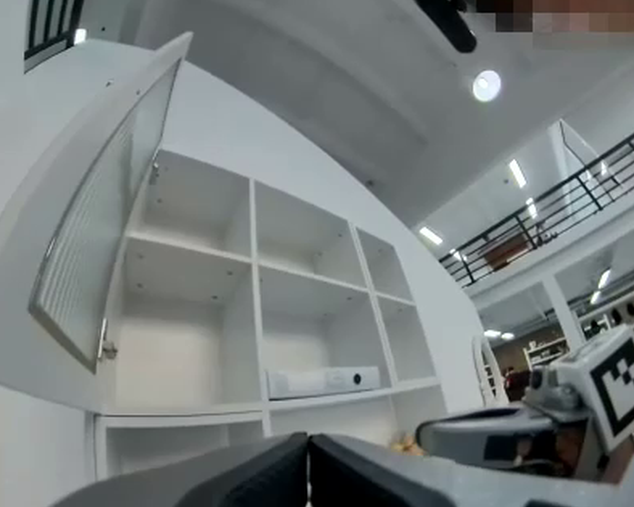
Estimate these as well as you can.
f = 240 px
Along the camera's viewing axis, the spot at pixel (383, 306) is 0.87 m out.
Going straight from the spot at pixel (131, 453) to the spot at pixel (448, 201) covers 6.84 m.
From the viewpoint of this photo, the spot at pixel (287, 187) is 1.34 m away.
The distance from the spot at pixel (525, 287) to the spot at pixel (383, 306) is 4.17 m.
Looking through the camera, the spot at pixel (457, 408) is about 1.16 m away.
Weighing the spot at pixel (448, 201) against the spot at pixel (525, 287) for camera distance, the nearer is the spot at pixel (525, 287).
